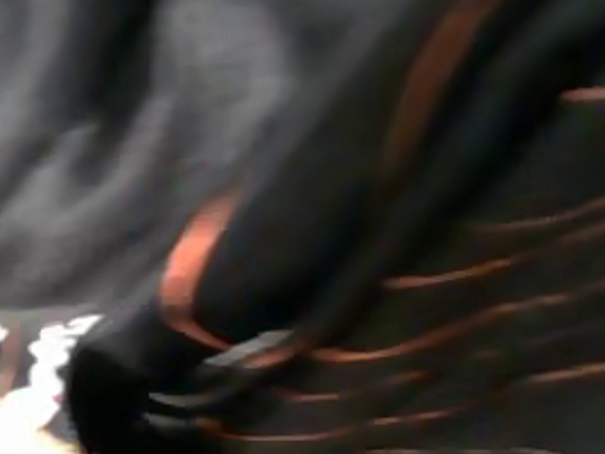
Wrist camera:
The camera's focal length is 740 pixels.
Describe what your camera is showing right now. A blurry close-up of dark, fabric-like material, grey on the left and black with thin orange-red lines on the right, with a small bright white patch at the lower left.
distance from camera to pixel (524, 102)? 82 millimetres
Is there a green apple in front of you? No, there isn't.
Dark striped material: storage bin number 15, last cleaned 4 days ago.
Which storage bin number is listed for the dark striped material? Bin number 15
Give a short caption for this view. Blurry dark folds with orange stripes
